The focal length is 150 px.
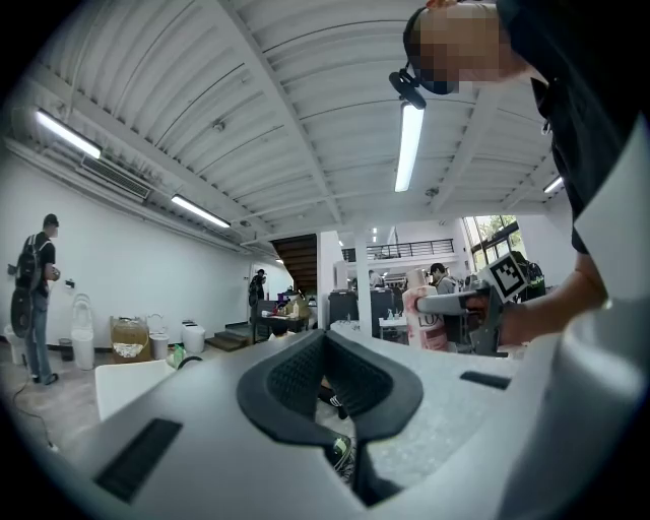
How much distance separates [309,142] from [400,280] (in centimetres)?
920.7

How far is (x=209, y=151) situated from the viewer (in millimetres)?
1392

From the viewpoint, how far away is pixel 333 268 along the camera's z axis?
4312mm

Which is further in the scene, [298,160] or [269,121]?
[298,160]

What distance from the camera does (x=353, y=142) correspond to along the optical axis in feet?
5.009

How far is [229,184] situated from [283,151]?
3.611ft

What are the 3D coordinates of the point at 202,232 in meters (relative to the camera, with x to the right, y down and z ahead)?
(-2.780, -0.614, 2.907)

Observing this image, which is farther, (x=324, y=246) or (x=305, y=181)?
(x=324, y=246)

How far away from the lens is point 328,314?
333.3 centimetres

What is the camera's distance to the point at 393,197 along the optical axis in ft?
8.443

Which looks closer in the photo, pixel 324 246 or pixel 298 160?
pixel 298 160

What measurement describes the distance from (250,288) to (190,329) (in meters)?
2.101

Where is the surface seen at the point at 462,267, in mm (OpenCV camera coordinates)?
(7904, 496, 7043)

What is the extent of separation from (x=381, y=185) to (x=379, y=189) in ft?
0.752

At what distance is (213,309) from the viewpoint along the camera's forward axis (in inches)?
137.80

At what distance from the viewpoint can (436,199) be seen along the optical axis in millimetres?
2394

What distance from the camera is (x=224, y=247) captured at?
12.846 ft
